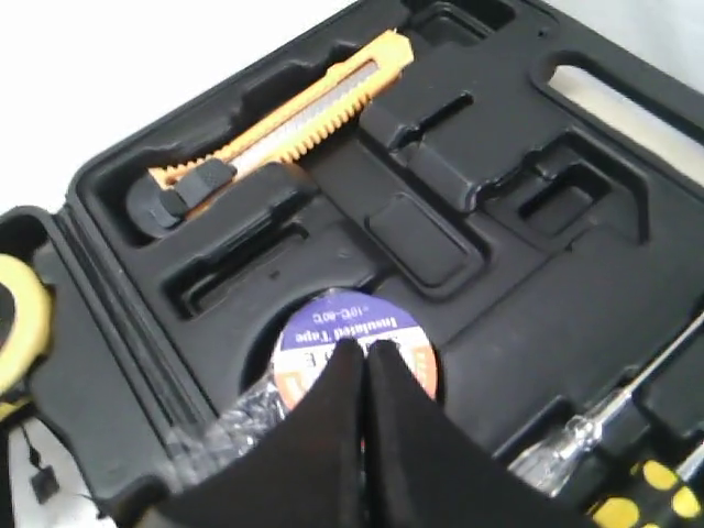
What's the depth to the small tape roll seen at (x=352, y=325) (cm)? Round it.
approximately 17 cm

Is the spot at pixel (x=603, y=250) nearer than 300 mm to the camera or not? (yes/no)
yes

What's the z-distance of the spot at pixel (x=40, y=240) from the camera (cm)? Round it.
approximately 21 cm

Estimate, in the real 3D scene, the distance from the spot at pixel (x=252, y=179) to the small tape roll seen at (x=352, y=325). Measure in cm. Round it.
approximately 8 cm

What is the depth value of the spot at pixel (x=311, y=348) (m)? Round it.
approximately 0.16 m

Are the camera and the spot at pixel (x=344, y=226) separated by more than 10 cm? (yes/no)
yes

